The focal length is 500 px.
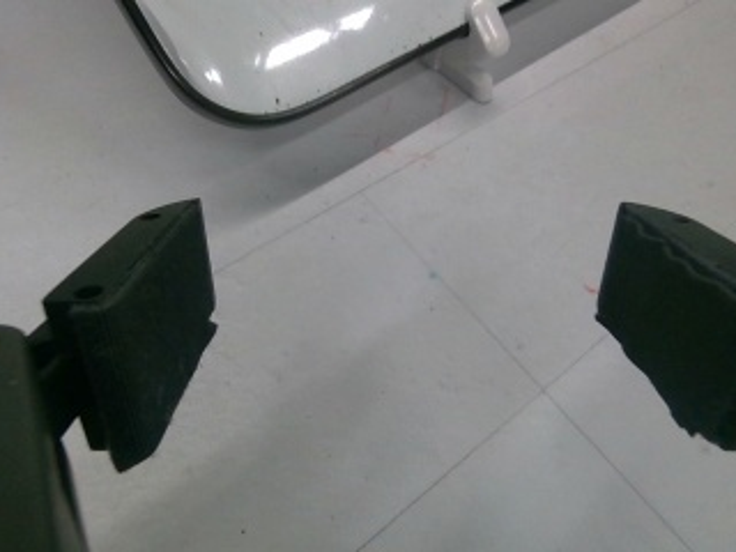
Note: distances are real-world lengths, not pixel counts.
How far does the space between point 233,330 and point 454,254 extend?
0.254 ft

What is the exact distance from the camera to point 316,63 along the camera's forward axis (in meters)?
0.163

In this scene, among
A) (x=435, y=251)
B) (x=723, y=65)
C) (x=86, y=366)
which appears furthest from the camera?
(x=723, y=65)

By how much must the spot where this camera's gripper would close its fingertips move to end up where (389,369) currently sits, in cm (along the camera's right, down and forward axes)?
(0.0, 3.3, 4.4)

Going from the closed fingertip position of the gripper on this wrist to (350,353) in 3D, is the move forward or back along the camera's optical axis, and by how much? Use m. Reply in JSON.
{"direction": "forward", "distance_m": 0.046}

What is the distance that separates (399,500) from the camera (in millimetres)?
133

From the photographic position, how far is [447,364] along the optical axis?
0.153 m

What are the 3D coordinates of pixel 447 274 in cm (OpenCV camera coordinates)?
(2.7, 0.0, 16.8)

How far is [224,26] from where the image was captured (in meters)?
0.150

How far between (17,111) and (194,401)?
14.6cm

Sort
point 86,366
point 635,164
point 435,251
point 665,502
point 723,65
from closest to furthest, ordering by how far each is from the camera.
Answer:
point 86,366, point 665,502, point 435,251, point 635,164, point 723,65

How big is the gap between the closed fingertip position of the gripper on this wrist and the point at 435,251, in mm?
68

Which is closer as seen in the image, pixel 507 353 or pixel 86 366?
pixel 86 366

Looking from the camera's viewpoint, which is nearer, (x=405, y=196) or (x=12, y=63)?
(x=405, y=196)

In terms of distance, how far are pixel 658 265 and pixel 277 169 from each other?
0.140 m

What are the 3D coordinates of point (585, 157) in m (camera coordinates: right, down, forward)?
(0.087, -0.047, 0.198)

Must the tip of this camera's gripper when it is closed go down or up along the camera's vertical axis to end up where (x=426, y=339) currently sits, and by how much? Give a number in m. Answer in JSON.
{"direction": "down", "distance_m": 0.024}

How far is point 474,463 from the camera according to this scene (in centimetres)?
13.8

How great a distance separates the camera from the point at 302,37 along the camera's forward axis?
0.160 metres

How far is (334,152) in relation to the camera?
19.3 cm

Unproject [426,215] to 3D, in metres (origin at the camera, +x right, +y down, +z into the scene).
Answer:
(0.021, -0.022, 0.181)

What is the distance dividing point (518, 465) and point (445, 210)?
0.294 ft

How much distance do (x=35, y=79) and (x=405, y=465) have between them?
0.213 meters

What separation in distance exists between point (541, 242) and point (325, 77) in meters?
0.094

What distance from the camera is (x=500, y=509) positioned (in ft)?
0.435

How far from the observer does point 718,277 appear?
0.073 m

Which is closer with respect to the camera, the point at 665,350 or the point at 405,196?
the point at 665,350
